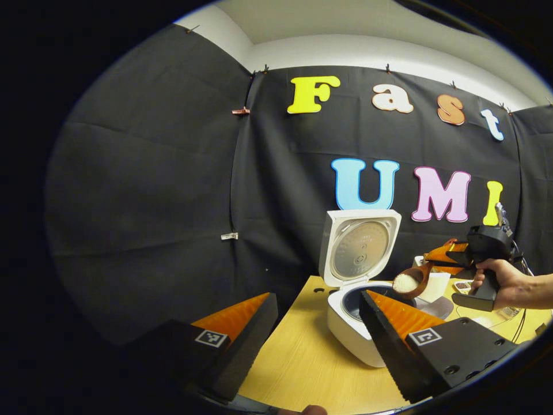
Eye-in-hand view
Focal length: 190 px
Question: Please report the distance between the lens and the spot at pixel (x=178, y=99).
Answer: ~0.540 metres

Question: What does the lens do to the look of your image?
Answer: It gives a wide fisheye view, with curved distortion and black corners around a rounded picture.

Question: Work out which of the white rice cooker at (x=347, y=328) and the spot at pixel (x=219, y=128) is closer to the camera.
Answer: The white rice cooker at (x=347, y=328)

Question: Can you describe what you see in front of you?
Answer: A white appliance with its lid open sits on a light wooden table, between the orange and black jaws at the bottom of the view. On the right, a person's hand holds a black and orange gripper device near it. Behind the table, a black cloth covers the wall, with colourful letters spelling 'Fast UMI'.

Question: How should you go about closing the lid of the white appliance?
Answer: Push the raised lid down gently from its top edge, after making sure nothing is in the way of it closing.

